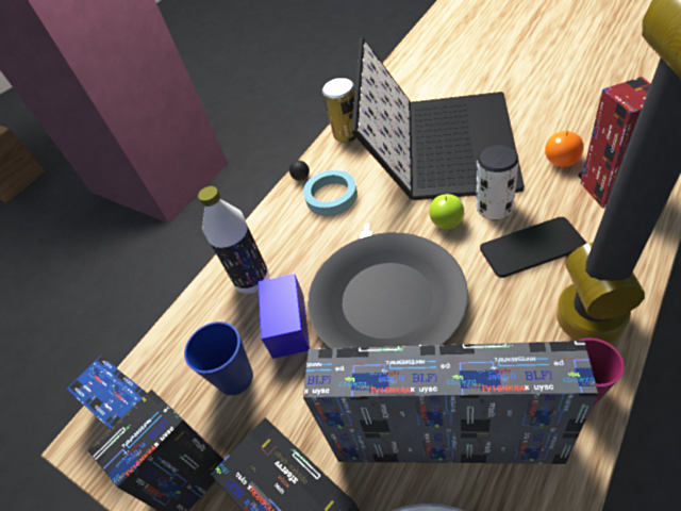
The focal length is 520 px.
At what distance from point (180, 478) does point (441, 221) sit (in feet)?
1.859

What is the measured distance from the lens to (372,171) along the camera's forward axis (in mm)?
1074

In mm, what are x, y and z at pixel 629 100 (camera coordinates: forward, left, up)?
(773, -429, 230)

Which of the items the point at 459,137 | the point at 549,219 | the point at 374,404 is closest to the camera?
the point at 374,404

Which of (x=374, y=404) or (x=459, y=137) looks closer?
(x=374, y=404)

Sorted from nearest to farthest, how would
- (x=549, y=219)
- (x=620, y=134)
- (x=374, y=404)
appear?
(x=374, y=404), (x=620, y=134), (x=549, y=219)

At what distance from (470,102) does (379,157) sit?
345 millimetres

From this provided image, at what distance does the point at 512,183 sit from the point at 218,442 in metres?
0.619

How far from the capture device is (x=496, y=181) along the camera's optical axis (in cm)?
86.0

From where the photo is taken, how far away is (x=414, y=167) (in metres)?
1.042

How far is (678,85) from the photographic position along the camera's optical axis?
1.502 ft

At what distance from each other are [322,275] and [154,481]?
1.352 ft

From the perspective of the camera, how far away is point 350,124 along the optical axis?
43.73 inches

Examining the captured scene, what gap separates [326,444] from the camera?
73.3cm

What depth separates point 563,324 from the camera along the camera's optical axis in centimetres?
76.4

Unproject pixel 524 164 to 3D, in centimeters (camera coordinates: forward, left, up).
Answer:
(101.0, -35.5, 17.6)

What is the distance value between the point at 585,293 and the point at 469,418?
0.252m

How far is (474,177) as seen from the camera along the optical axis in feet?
3.265

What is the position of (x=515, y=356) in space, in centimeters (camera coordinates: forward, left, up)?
(54.1, -18.2, -10.4)

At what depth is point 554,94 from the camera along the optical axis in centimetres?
112.7

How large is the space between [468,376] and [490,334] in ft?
0.903

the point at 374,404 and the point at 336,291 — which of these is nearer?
the point at 374,404
